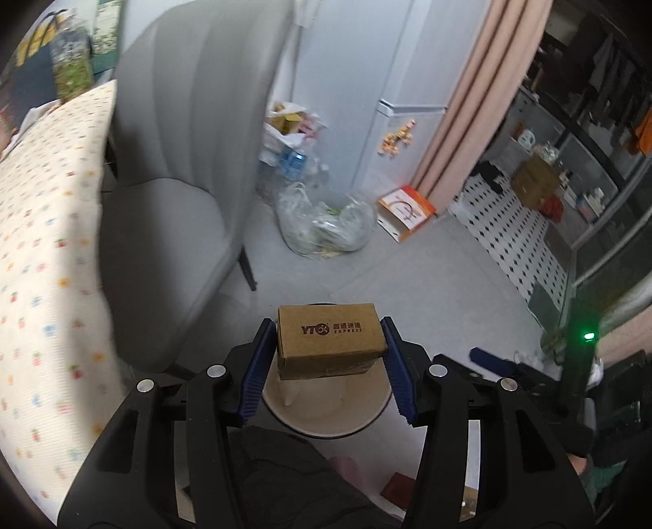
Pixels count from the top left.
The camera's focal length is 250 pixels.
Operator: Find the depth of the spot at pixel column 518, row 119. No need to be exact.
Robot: About 1.58 meters.
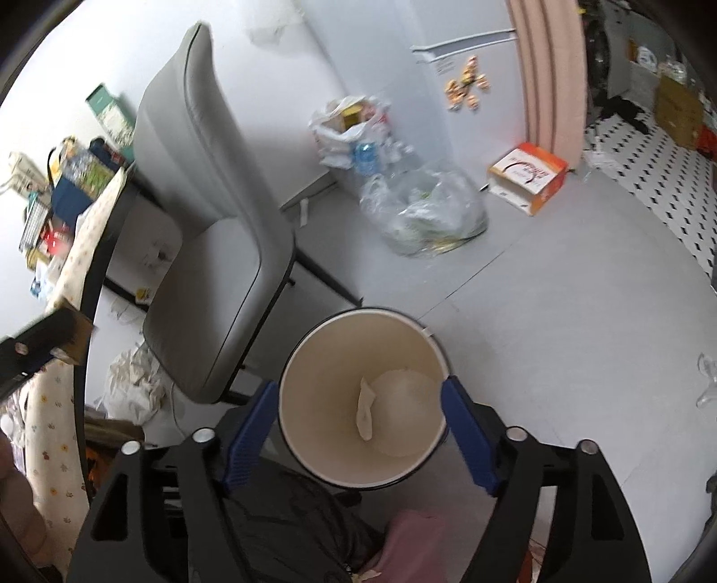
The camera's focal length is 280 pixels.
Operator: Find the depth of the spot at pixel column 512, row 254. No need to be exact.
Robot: About 0.76 meters.
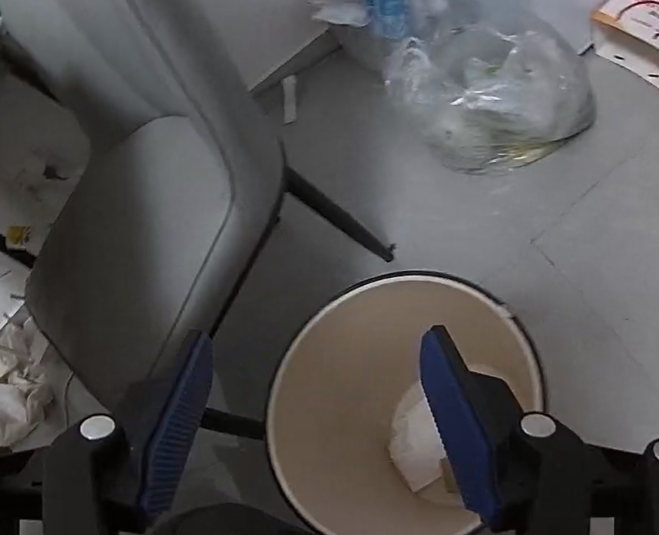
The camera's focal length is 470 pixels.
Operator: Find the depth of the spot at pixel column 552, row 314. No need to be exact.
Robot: About 0.72 meters.
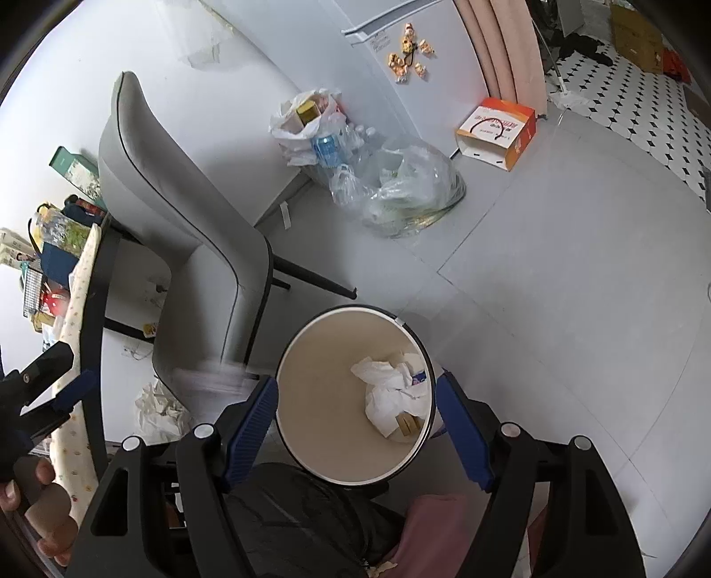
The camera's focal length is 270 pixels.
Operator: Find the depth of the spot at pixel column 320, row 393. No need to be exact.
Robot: About 0.46 meters.
